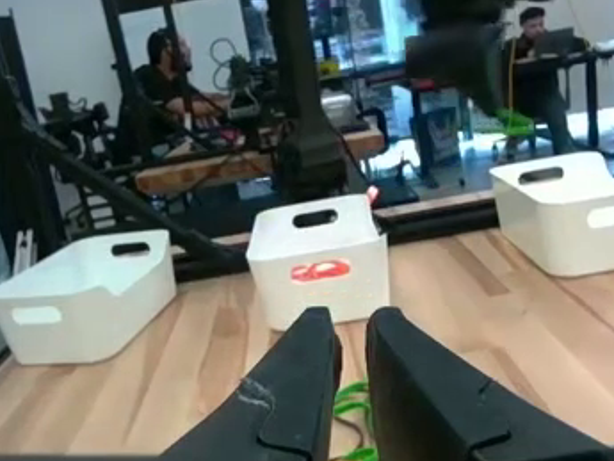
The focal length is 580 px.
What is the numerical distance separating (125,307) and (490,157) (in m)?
3.415

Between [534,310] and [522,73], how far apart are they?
3255 millimetres

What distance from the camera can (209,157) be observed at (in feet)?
5.979

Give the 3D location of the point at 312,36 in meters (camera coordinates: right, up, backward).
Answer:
(0.006, 0.228, -0.688)

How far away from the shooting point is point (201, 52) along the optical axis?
276.9 cm

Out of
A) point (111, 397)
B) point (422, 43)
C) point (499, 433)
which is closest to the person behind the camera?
point (499, 433)

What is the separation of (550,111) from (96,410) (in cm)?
355.8

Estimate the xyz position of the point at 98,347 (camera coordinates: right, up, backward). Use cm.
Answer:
(-21.0, -11.9, -58.2)

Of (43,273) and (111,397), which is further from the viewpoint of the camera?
(43,273)

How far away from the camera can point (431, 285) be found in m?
0.624

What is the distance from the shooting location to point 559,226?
56.7 cm

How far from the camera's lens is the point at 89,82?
3.475m

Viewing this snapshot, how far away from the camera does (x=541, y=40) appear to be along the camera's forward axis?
11.270 ft

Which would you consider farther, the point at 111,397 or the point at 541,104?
the point at 541,104

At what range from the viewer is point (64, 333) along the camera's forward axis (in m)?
0.578

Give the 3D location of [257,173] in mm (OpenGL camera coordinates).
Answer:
(-148, 168, -1725)

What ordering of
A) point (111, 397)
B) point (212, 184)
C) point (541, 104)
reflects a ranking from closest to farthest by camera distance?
1. point (111, 397)
2. point (212, 184)
3. point (541, 104)

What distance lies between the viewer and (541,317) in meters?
0.512

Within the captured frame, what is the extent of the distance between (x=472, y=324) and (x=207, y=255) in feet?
1.268

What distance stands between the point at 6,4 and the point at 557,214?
147.32 inches

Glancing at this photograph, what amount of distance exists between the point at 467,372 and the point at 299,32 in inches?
25.73

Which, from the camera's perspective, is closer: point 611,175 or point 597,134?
point 611,175

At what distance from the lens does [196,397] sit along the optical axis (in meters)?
0.486
